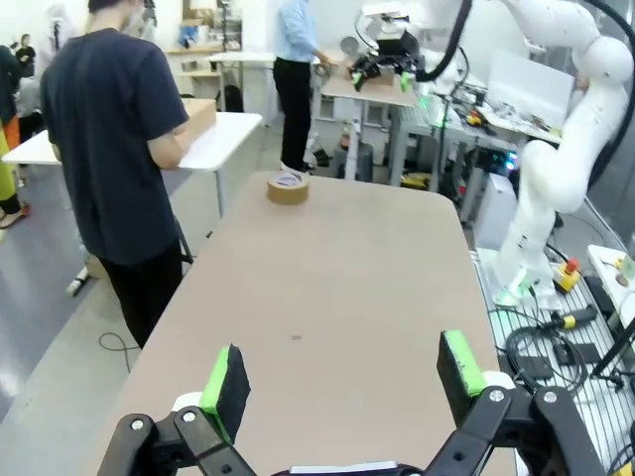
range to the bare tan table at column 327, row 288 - 68 cm.
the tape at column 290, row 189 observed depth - 88 cm.
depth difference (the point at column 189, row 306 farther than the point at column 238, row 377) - 48 cm.
